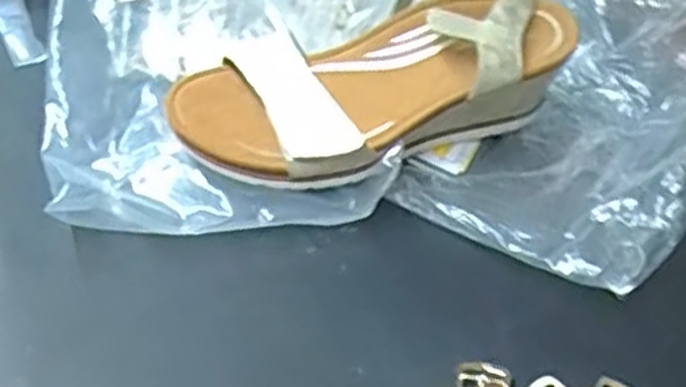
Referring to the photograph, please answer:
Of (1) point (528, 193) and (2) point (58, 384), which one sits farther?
(1) point (528, 193)

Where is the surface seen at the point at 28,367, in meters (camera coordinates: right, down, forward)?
(-0.150, 0.083, 0.398)

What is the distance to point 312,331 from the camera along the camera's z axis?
0.425 m

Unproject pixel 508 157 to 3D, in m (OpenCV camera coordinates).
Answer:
(0.101, -0.022, 0.516)

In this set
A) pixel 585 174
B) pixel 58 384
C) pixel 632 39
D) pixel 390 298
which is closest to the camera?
pixel 58 384

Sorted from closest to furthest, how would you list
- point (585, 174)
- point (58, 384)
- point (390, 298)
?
point (58, 384), point (390, 298), point (585, 174)

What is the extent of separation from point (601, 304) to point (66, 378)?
26.8cm

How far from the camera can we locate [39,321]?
0.416 m

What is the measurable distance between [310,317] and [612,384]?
152 millimetres

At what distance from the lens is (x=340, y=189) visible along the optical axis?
19.12 inches

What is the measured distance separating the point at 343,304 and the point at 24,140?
0.219 meters

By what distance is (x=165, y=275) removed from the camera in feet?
1.457

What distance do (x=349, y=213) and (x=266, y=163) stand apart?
5.4 centimetres

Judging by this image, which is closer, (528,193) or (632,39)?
(528,193)

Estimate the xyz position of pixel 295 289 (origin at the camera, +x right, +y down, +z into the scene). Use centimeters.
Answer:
(-2.5, 5.1, 44.3)

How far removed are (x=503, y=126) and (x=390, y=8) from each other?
101mm

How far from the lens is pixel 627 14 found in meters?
0.551

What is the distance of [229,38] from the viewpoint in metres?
0.549

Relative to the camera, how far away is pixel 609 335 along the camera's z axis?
1.383 ft

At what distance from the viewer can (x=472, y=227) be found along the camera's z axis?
455 millimetres

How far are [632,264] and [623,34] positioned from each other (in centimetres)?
18.9

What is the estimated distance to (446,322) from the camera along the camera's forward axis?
0.426 meters

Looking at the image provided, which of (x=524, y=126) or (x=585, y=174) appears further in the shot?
(x=524, y=126)
